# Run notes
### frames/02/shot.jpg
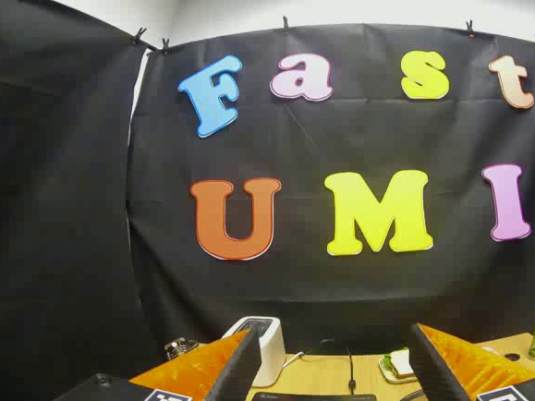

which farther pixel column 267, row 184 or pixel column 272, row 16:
pixel column 272, row 16
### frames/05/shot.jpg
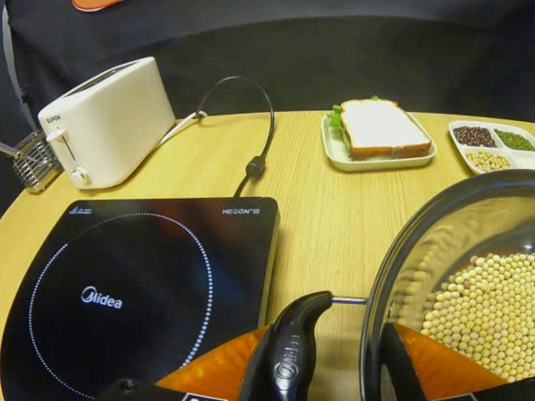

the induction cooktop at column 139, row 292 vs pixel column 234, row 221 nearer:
induction cooktop at column 139, row 292
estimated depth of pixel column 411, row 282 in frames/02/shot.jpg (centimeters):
80.9
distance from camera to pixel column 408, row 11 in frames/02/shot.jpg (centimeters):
104.5
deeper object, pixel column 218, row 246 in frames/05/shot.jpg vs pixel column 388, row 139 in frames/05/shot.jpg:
pixel column 388, row 139 in frames/05/shot.jpg
